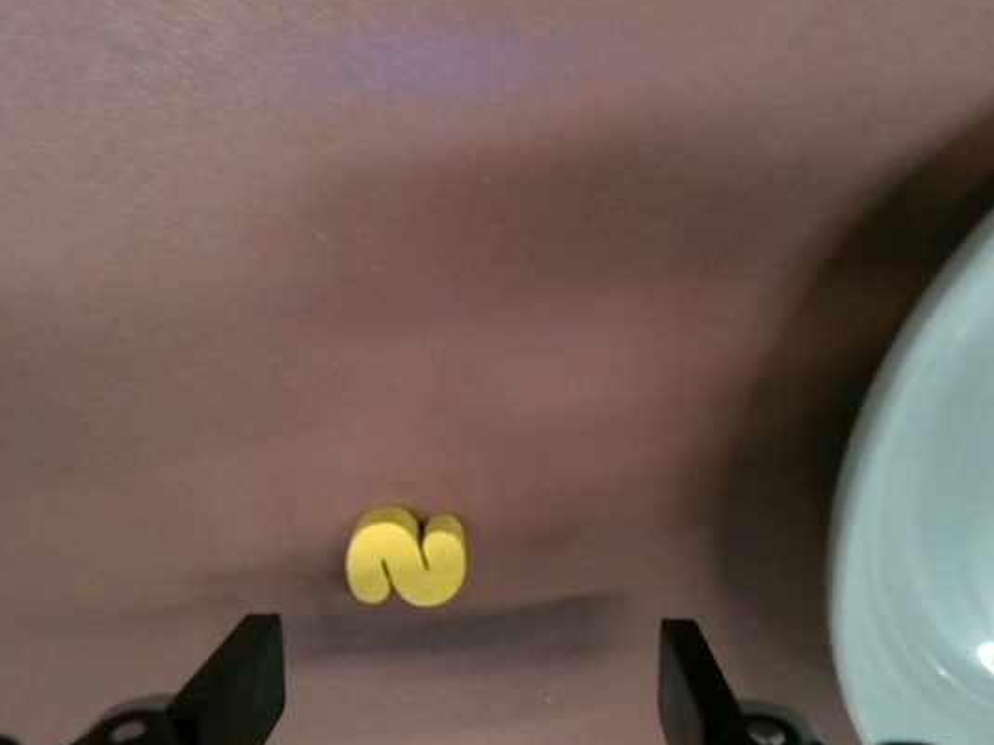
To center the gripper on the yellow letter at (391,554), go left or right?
Left
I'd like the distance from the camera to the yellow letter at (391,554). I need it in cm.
14.9 centimeters
